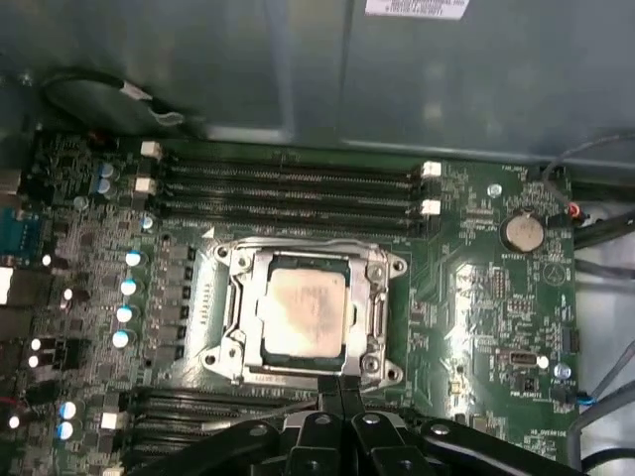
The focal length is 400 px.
Q: Please report the distance between the lens and the coin battery at <524, 231>.
A: 103 millimeters
B: 208 millimeters
A: B
Q: i need the depth for the silvery cpu cover at <297, 261>
A: 1179 millimeters
B: 663 millimeters
C: 372 millimeters
D: 209 millimeters
A: D
Q: What's the range from the camera to point <41, 311>?
A: 132 millimeters
B: 85 millimeters
C: 205 millimeters
D: 55 millimeters
A: C
